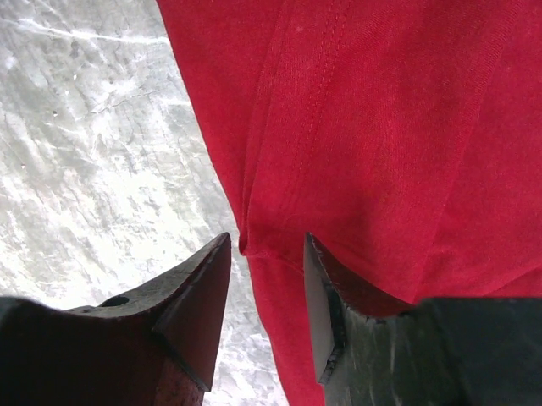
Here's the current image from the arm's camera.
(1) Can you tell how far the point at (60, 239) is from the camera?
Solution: Around 22.4 centimetres
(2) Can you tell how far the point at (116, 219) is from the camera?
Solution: Around 21.3 centimetres
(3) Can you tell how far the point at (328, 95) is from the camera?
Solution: Around 15.0 centimetres
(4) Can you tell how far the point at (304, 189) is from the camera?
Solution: Around 17.2 centimetres
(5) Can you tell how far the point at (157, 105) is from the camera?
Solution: Around 18.4 centimetres
